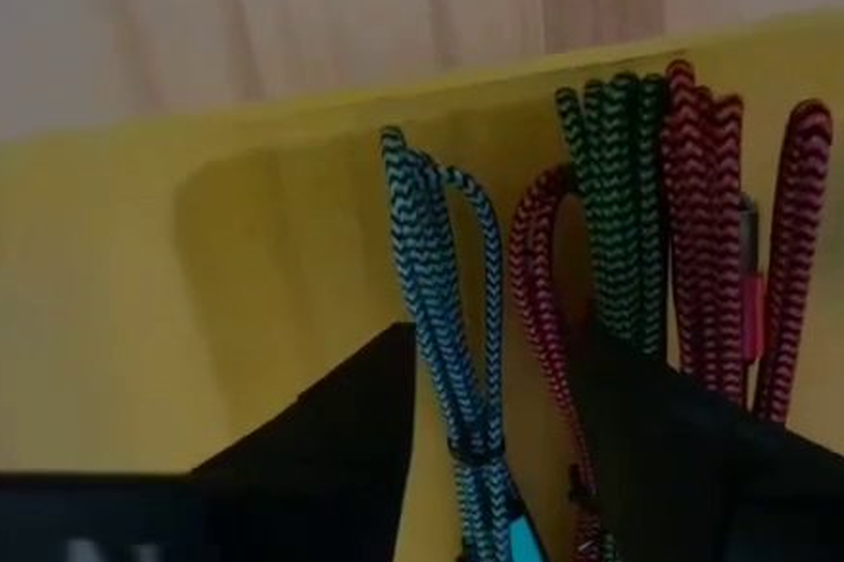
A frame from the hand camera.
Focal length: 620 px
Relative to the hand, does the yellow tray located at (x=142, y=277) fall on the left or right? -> Left.
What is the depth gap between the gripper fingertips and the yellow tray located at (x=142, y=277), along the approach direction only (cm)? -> 2.2 cm.
